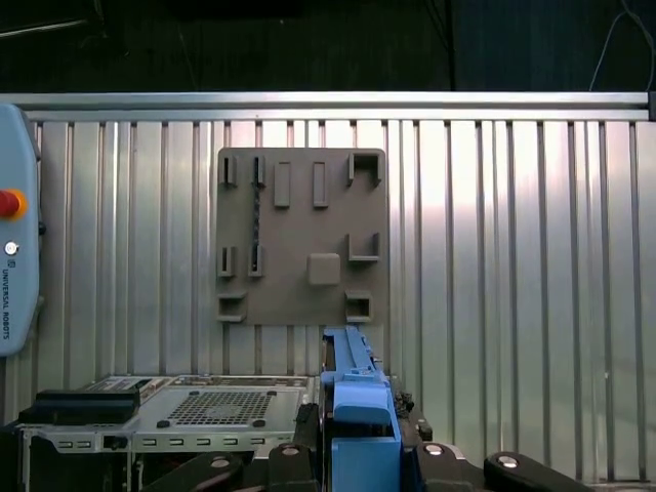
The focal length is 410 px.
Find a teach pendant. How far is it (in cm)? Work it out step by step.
Position in the image: (15, 256)
Edge pixels: (20, 109), (20, 351)
Span in pixels = 351 - 109 = 242 px
Actual span ≈ 28.2 cm
Distance = focal length × actual span / span in pixels = 410 × 28.2 / 242 = 47.8 cm
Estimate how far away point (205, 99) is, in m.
0.509
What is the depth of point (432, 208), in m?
0.509
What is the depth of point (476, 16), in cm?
136.0
